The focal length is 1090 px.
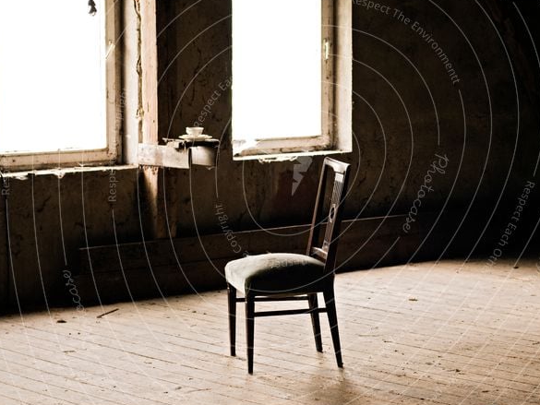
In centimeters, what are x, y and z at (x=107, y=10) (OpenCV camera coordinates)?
(-90, -106, 608)

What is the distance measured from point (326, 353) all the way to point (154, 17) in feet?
7.22

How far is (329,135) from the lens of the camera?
6.97 meters

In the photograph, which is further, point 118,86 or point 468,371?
point 118,86

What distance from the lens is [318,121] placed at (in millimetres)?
6959

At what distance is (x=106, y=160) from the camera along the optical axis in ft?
20.1

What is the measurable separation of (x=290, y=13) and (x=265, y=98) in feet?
1.80

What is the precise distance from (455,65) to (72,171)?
2.76 meters

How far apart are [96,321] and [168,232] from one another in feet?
2.75

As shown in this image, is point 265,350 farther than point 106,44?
No

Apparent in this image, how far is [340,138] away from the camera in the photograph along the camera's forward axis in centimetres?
696

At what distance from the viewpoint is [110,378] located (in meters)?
4.42

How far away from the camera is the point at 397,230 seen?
700 cm

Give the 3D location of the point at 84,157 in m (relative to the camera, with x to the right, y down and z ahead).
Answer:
(-1.02, -0.25, 6.03)

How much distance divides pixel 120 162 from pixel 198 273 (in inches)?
30.0

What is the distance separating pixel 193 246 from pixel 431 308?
4.58 ft

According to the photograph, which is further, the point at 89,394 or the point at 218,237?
the point at 218,237

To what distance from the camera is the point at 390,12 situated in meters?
6.89

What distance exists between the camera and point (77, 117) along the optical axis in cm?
603

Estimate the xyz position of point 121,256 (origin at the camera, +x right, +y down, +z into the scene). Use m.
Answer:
(-0.80, 0.29, 5.93)

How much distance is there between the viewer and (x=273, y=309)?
18.8 feet
